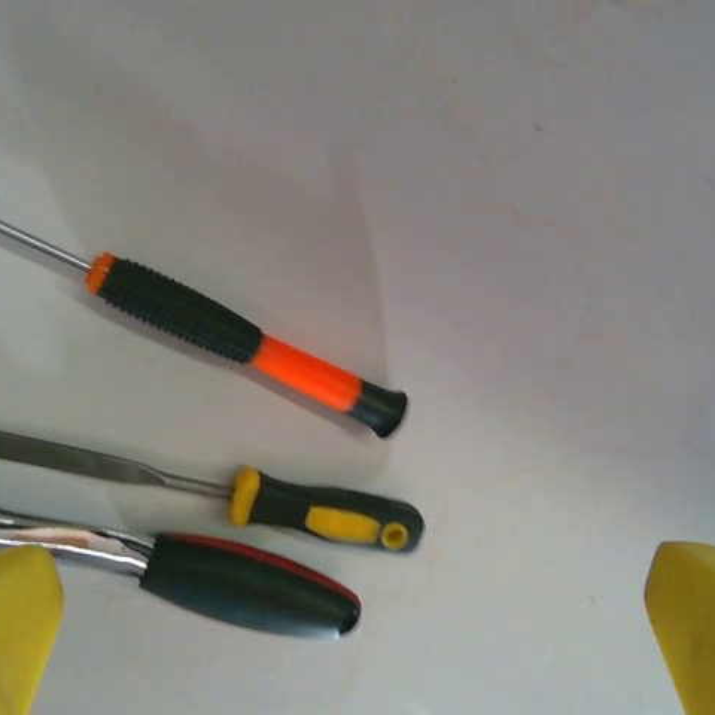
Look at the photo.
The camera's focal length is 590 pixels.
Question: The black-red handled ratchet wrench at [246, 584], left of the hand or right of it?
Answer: left

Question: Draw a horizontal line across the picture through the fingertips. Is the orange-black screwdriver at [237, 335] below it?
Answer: no

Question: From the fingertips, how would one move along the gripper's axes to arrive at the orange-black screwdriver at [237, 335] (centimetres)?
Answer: left 3.0, then up 0.9, then forward 7.5

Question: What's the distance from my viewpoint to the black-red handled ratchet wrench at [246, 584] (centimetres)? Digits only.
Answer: 16.7

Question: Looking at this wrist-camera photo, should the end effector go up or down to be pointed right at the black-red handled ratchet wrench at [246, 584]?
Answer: down

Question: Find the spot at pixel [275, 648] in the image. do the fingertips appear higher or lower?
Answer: higher

